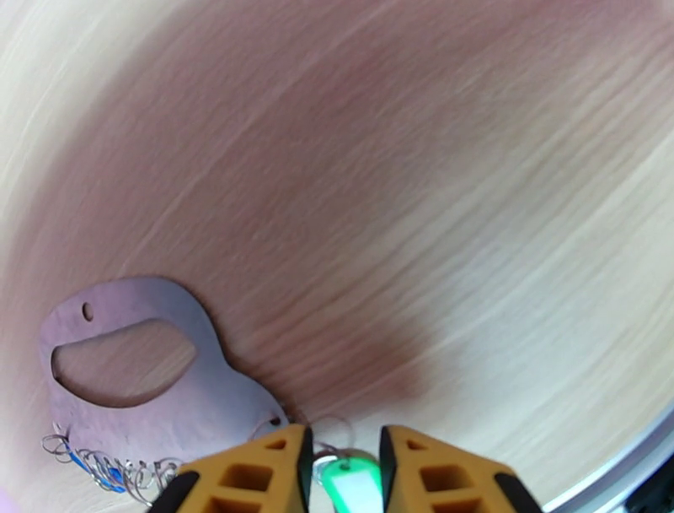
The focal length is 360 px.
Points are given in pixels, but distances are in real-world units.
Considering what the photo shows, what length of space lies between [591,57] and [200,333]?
160 millimetres

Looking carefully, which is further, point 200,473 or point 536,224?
point 536,224

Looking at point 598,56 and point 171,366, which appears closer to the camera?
point 598,56

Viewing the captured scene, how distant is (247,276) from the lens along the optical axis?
0.102 meters

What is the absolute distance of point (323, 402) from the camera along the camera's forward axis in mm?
107

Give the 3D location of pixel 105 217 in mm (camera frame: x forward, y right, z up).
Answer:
(105, -87, 18)

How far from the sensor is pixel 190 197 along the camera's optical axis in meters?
0.100

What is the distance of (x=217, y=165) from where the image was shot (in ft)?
0.320

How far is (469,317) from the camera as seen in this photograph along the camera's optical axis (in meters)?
0.097

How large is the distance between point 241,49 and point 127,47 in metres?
0.054

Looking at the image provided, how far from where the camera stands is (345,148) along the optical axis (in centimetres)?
9.3

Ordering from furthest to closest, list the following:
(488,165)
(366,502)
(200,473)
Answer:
(366,502) → (488,165) → (200,473)

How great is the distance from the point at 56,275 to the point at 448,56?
0.172 m

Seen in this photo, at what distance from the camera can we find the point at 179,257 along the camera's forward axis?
0.104 meters

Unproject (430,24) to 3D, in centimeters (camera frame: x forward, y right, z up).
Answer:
(8.3, 2.5, 7.1)

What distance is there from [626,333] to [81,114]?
223 millimetres

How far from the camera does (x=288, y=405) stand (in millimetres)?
109
